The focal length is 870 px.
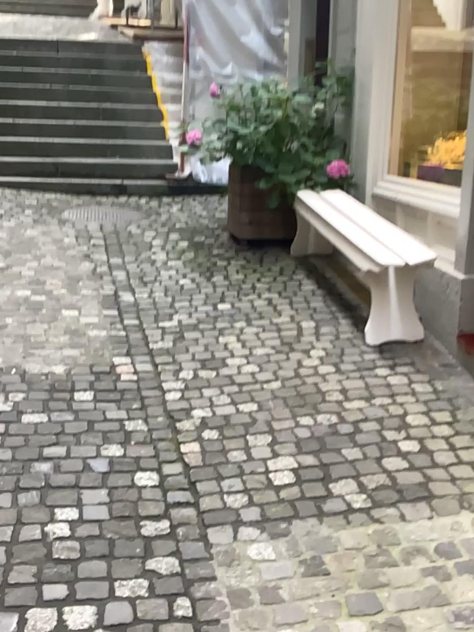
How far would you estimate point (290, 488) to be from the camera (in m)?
2.99

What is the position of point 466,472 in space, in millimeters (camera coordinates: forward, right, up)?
(3042, 815, -556)

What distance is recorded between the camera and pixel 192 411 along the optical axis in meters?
3.59

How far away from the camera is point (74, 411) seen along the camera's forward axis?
11.7 feet

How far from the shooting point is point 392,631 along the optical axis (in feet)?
7.42

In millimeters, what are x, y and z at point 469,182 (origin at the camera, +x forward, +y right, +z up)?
(4055, 1082, 615)

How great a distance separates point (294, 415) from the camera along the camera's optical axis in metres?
3.53

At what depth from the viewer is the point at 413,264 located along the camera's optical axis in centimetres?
439

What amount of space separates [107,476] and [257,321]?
1768 millimetres

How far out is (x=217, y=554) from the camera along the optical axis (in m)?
2.64

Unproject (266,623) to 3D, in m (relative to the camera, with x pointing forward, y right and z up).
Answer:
(2.33, 0.08, -0.84)

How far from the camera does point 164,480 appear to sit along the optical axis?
3.05 m

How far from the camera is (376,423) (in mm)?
3426
